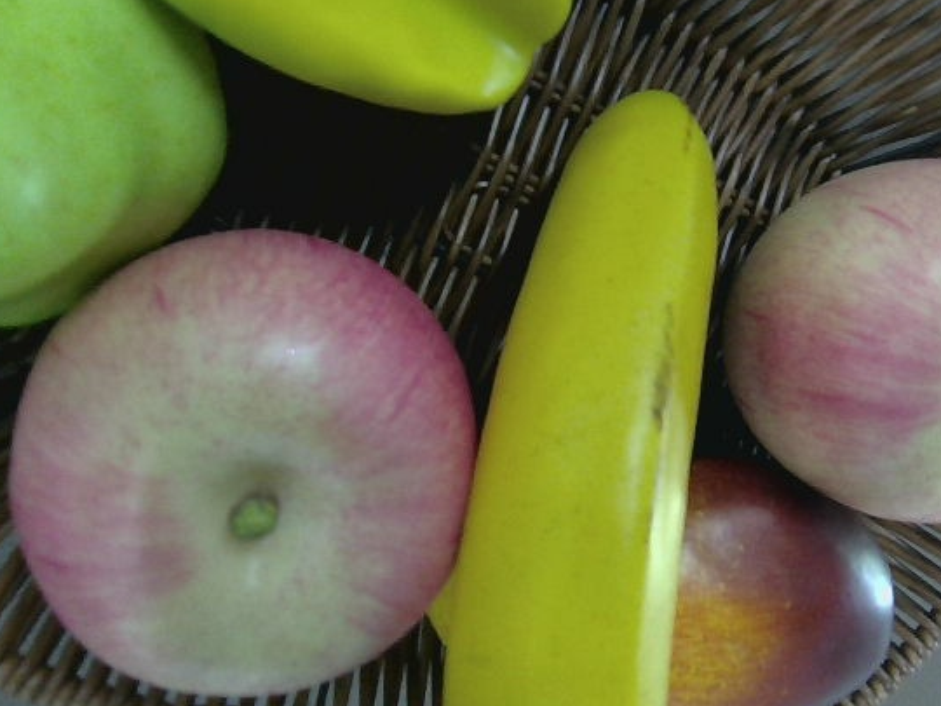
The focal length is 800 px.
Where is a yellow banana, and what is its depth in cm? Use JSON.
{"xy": [558, 605], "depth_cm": 12.9}
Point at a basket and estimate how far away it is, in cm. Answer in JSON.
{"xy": [833, 44], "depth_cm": 20.3}
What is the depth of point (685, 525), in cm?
17.8
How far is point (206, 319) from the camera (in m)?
0.124
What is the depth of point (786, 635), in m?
0.178
